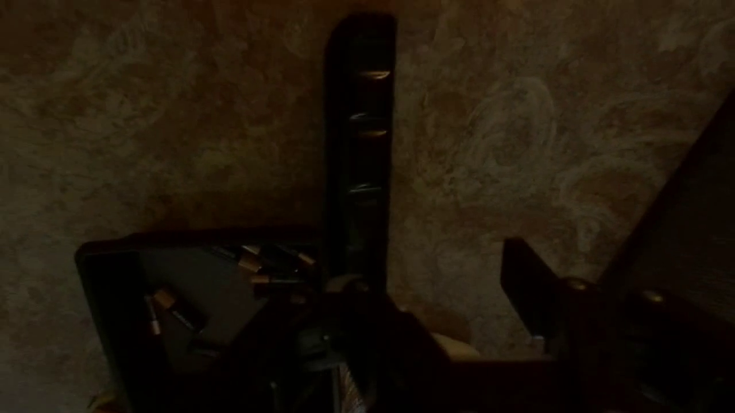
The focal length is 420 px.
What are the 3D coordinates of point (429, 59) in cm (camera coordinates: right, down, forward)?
(4.1, -10.3, 29.1)

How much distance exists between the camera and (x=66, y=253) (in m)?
0.34

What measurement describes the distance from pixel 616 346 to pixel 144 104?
31.4 centimetres

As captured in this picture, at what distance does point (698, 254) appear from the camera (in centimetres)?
31.4

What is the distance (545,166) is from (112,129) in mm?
322

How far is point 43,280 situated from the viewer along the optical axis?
1.142 ft

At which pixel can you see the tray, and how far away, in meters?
(118,303), 0.317 meters

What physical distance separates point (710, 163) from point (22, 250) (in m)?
0.53

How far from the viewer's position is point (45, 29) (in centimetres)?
27.8

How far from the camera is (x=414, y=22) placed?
0.921 feet

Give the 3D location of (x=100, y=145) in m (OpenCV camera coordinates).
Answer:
(-0.197, -0.047, 0.308)

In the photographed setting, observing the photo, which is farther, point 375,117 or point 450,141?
point 450,141

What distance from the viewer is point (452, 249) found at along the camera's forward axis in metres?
0.35

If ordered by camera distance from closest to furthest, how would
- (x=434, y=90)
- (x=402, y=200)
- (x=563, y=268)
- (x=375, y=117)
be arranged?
1. (x=375, y=117)
2. (x=434, y=90)
3. (x=402, y=200)
4. (x=563, y=268)

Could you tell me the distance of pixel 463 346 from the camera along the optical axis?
369 mm

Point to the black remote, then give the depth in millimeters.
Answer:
(362, 155), 277 millimeters

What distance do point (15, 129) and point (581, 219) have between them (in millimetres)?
432

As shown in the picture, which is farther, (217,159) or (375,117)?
(217,159)

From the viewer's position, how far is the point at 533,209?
33.7 cm
